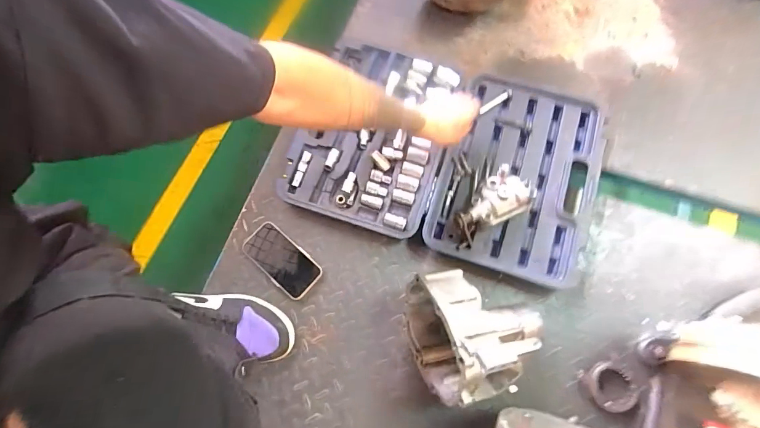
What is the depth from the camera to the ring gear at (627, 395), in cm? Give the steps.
Opposite edges: (596, 363), (628, 411)
Actual size across the line of sight ≈ 9.3 cm
Size in pixels = √((628 - 596)² + (411 - 363)²) = 58 px
Focal length ≈ 370 px
Depth = focal length · actual size / size in pixels = 370 · 9.3 / 58 = 59.3 cm
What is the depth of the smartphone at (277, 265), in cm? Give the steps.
Opposite edges: (252, 233), (311, 289)
Actual size across the line of sight ≈ 15.0 cm
Size in pixels = √((311 - 252)² + (289 - 233)²) = 81 px
Depth = focal length · actual size / size in pixels = 370 · 15.0 / 81 = 68.5 cm
